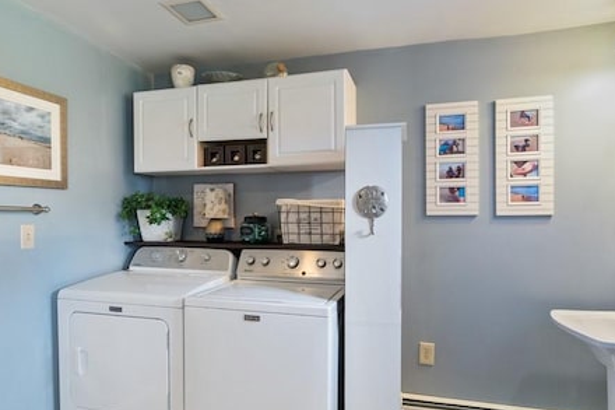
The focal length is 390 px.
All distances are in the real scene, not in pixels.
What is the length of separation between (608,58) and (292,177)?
1.86m

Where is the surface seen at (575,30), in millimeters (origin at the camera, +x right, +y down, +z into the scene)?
(1454, -944, 2117)

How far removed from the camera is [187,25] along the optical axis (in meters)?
2.13

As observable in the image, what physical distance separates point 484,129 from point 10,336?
2669 mm

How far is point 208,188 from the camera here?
2.62 meters

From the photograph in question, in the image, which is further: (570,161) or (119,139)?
(119,139)

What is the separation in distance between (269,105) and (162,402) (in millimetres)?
1641

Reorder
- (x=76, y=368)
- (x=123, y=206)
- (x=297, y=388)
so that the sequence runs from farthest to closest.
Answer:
(x=123, y=206), (x=76, y=368), (x=297, y=388)

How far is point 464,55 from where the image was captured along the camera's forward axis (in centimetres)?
227

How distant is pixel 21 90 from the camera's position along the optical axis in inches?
74.2

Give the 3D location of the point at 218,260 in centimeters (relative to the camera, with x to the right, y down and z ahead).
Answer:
(-54, 34, 233)

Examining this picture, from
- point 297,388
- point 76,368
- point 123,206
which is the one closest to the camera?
point 297,388

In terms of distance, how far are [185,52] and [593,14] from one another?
2.27 metres

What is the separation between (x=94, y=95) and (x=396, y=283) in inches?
80.0

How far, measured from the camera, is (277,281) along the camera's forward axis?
2152 millimetres

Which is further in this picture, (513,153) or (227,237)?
(227,237)

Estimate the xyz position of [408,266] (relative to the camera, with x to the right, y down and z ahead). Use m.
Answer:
(0.61, 0.38, 2.32)

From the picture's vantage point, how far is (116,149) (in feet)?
8.17

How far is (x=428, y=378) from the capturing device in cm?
226

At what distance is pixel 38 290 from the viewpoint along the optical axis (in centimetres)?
195

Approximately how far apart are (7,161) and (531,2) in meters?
2.60

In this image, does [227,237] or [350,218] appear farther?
[227,237]

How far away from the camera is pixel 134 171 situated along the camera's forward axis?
8.30 ft
